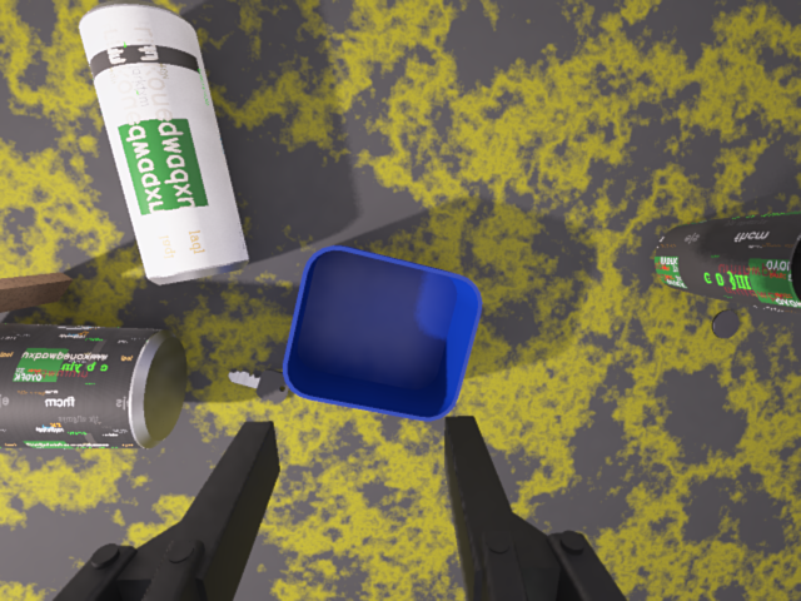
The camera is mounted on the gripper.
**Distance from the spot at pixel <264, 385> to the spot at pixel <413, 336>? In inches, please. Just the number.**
4.1

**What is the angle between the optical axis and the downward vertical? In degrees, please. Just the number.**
10

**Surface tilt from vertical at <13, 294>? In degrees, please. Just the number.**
0

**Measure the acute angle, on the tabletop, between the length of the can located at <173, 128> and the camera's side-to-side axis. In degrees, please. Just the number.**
80

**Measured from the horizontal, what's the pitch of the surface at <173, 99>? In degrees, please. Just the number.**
34

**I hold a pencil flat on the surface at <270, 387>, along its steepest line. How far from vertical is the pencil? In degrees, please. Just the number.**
90

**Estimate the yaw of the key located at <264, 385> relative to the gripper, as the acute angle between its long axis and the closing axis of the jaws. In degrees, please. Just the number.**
20

